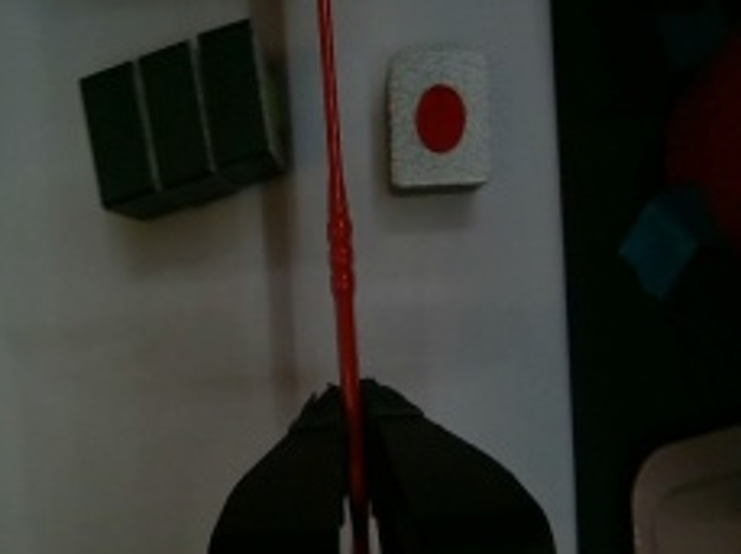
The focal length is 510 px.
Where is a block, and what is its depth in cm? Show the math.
Position in the image: (438, 98)
Edge pixels: (389, 119), (486, 119)
Span in the image = 486 - 389 = 97 px
Physical span: about 3.4 cm
Distance from the camera = focal length * physical span / span in the image = 510 * 3.4 / 97 = 17.9 cm
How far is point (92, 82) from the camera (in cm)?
16.5
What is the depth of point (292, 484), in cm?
8.6
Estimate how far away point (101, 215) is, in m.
0.20
